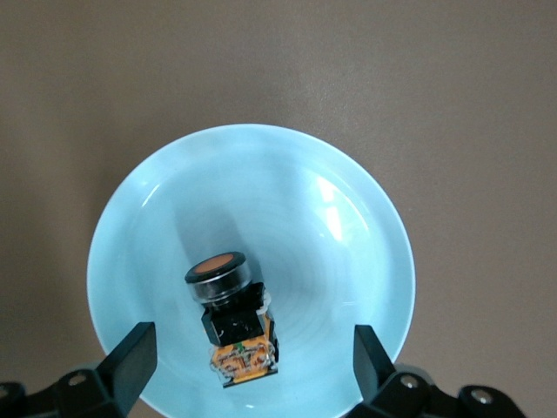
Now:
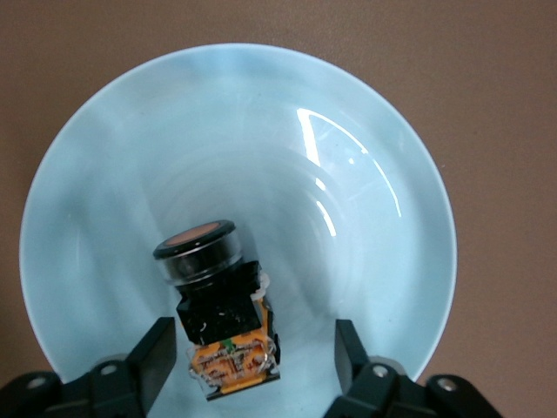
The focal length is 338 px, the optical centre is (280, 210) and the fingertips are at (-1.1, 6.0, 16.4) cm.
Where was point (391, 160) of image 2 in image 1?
[366, 207]
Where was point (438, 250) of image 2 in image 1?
[402, 275]
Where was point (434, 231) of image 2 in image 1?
[399, 261]
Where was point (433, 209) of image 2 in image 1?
[398, 244]
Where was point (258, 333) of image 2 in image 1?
[261, 338]
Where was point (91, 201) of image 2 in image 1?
[138, 234]
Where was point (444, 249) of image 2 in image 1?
[406, 275]
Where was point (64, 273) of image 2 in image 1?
[116, 285]
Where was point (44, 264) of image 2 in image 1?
[103, 281]
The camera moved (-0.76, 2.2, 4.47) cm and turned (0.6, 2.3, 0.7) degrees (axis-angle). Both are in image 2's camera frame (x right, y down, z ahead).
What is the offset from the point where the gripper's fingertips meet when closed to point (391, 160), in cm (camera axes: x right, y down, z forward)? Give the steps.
Match in image 1: (366, 207)
Lens distortion: small
Without the rotation = (366, 207) rotated by (-0.6, -2.3, -0.7) degrees = (352, 210)
Parallax in y = 210 - 160 = 50 px
Pixels from centre = 210 - 210 = 0 px
Depth = (focal length * move down - pixels from centre * move ahead) / parallax = (338 * 2.2 - 0 * 4.47) / 50 = (743.6 - 0) / 50 = 743.6 / 50 = 14.9 cm
Right of the camera = (x - centre x) * depth / focal length = (391 - 280) * 14.9 / 338 = 4.9 cm
Down from the camera = (y - centre y) * depth / focal length = (160 - 210) * 14.9 / 338 = -2.2 cm
Offset = (right, down, depth) - fingertips = (4.9, -2.2, 14.9) - (-1.1, 6.0, 16.4) = (6.0, -8.2, -1.5) cm
Between the fingers? no
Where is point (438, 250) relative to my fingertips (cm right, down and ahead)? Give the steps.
Match in image 1: (402, 275)
Lens distortion: small
Without the rotation = (402, 275) rotated by (-0.6, -2.3, -0.7) degrees = (388, 276)
Parallax in x = 388 - 438 = -50 px
Pixels from centre = 388 - 280 = 108 px
Depth = (focal length * move right - pixels from centre * move ahead) / parallax = (338 * (-0.76) - 108 * 4.47) / (-50) = (-256.88 - 482.76) / (-50) = -739.64 / (-50) = 14.8 cm
Right of the camera = (x - centre x) * depth / focal length = (438 - 280) * 14.8 / 338 = 6.9 cm
Down from the camera = (y - centre y) * depth / focal length = (250 - 210) * 14.8 / 338 = 1.8 cm
Offset = (right, down, depth) - fingertips = (6.9, 1.8, 14.8) - (-1.1, 6.0, 16.4) = (8.0, -4.2, -1.6) cm
Between the fingers? no
